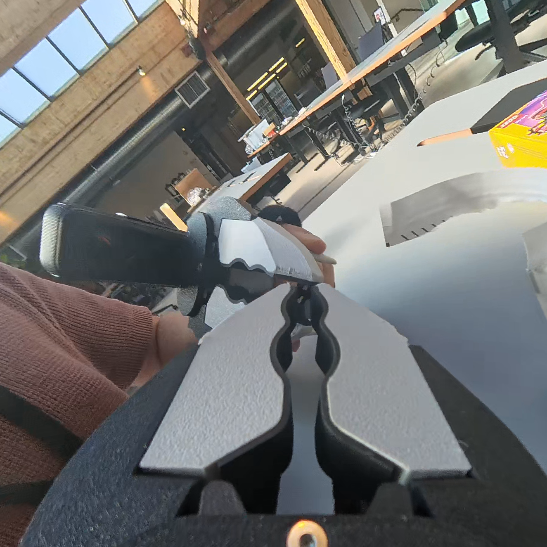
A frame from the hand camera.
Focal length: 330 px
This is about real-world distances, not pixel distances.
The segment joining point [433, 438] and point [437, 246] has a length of 32.1cm.
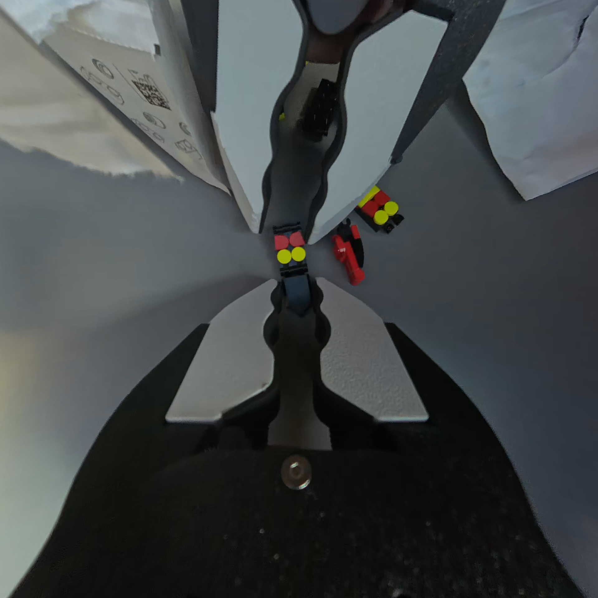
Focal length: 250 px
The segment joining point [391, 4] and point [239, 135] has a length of 6.7cm.
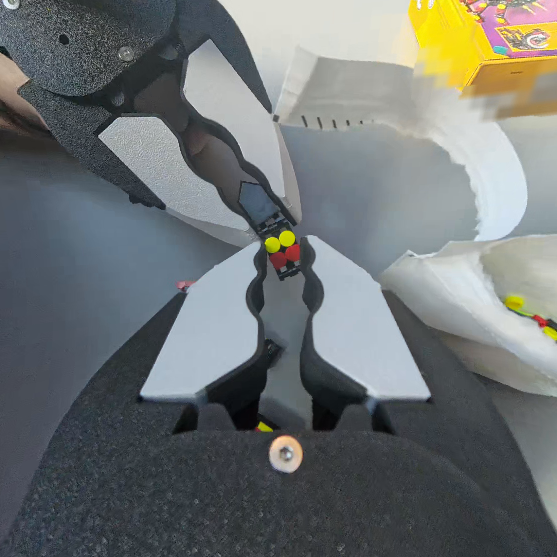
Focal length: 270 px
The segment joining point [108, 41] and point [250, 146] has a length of 7.0cm.
